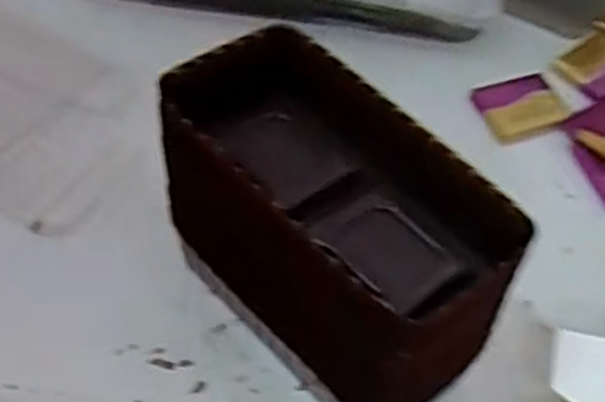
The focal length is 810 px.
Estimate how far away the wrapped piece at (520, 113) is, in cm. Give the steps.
Endpoints: (482, 119), (559, 95)
Physical size: about 3.7 cm
Size in pixels = sqrt((559 - 482)^2 + (119 - 95)^2) = 81 px
Distance from the camera = focal length * physical size / size in pixels = 810 * 3.7 / 81 = 37.0 cm
